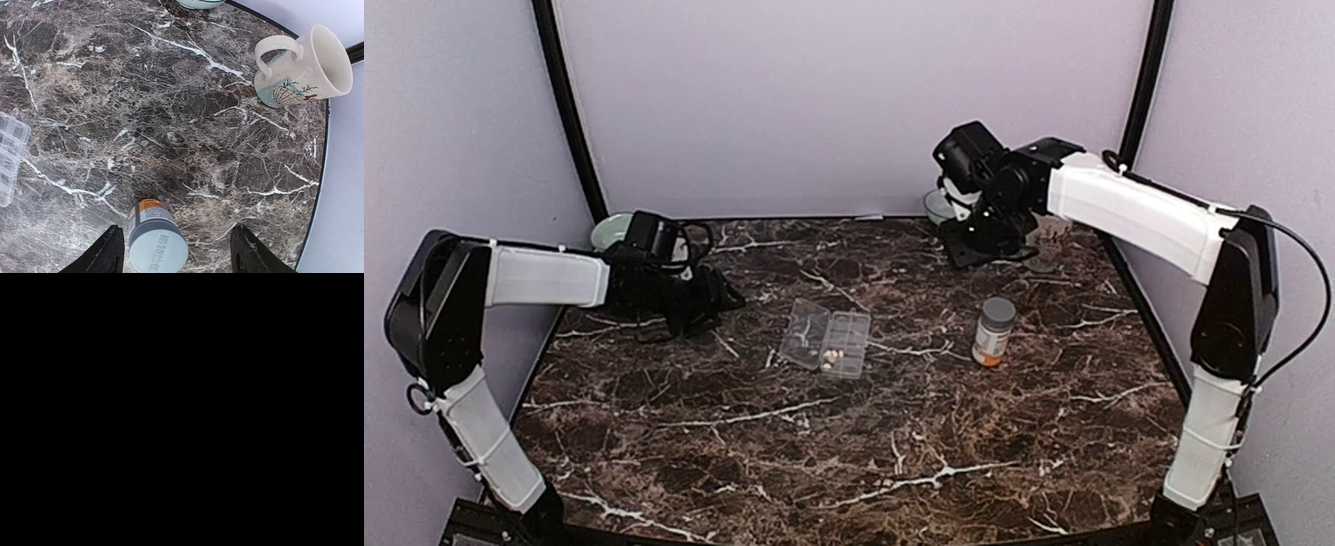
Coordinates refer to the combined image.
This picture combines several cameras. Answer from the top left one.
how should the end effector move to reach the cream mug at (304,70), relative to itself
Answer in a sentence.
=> From the current fingertip position, the cream mug at (304,70) is reached by moving 14.6cm right, 7.7cm up and 13.5cm forward.
